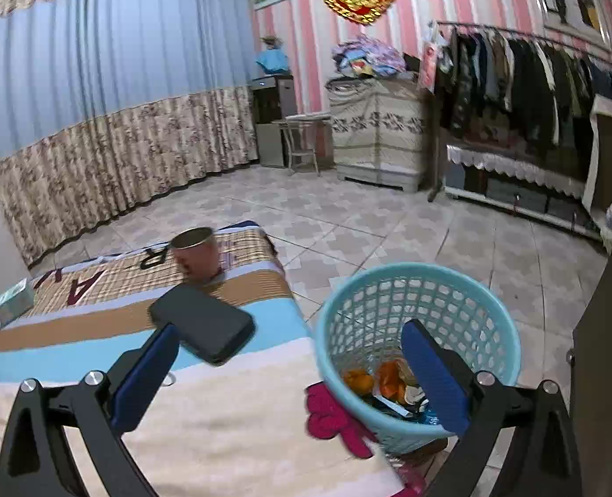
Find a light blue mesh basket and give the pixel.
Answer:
[416,267]

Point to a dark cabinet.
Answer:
(606, 371)

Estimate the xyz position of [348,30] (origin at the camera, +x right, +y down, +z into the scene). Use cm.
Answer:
(44.5, -207.0, 195.1)

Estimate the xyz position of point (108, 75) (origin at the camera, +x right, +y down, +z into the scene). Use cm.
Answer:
(-169.5, -150.9, 152.5)

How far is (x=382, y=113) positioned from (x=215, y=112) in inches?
69.07

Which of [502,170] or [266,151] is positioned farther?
[266,151]

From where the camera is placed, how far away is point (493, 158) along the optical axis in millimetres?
1501

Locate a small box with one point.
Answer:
(14, 301)

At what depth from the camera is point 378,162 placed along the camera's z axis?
6.625 ft

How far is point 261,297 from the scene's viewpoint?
1.218 feet

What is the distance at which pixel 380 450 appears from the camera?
18.6cm

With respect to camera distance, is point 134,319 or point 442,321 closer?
point 134,319

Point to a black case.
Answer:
[202, 325]

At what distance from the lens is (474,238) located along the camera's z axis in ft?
4.470

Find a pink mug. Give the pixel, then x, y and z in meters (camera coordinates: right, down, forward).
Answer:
(195,255), at (-0.163, 0.010, 0.379)

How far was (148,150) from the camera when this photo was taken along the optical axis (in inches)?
84.56

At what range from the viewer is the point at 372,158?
2029 mm

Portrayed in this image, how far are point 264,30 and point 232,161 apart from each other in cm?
168.9

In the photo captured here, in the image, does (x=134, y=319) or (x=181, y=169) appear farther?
(x=181, y=169)

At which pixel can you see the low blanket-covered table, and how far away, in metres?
[244,416], 0.221 metres

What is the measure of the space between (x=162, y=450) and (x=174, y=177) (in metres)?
2.743

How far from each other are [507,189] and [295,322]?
1955 millimetres

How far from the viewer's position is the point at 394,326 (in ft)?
1.385
